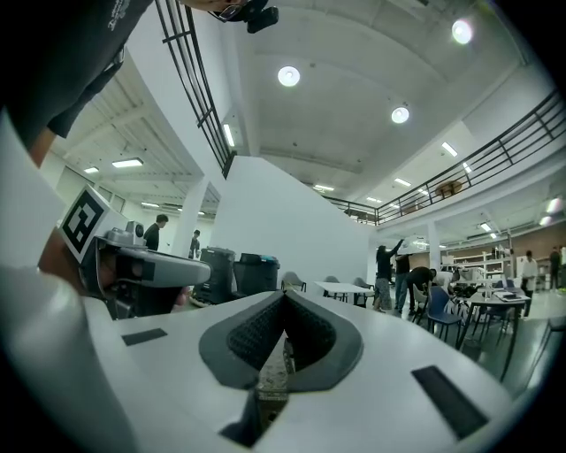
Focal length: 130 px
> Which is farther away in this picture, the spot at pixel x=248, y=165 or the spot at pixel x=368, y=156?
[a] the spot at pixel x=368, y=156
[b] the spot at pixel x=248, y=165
a
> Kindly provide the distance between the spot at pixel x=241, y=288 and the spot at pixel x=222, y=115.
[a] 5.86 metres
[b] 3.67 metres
b
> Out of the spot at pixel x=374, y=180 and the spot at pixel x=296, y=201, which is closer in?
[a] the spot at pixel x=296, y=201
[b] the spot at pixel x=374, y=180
a
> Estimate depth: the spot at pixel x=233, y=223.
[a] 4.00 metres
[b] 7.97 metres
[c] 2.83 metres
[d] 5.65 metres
c
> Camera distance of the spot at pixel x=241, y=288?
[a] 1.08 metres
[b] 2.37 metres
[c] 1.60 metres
c
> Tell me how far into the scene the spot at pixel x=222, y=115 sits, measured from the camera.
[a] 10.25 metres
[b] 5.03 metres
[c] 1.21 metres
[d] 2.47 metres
d
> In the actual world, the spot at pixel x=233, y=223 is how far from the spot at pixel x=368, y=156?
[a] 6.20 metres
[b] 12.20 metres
a
